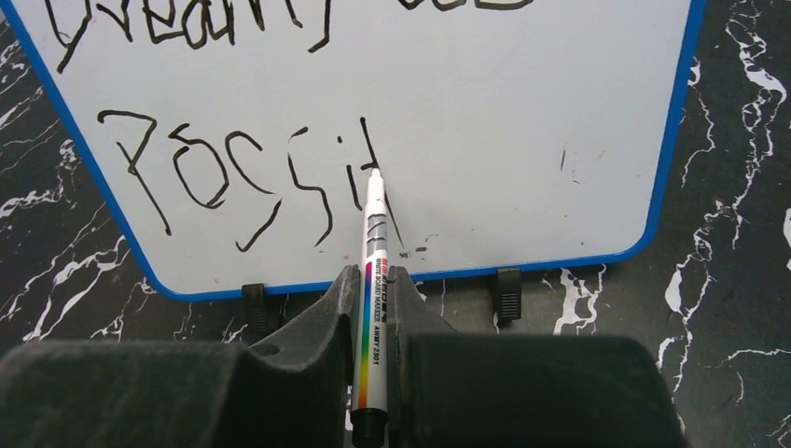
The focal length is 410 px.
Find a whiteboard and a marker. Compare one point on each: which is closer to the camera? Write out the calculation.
Whiteboard: at (506, 100), depth ≈ 18.8 cm
Marker: at (369, 387), depth ≈ 10.0 cm
Compare the depths: 10.0 < 18.8
Closer: marker
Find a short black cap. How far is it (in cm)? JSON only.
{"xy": [369, 419], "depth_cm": 9.5}
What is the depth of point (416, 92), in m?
0.19
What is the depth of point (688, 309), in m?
0.23
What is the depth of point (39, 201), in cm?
34.7
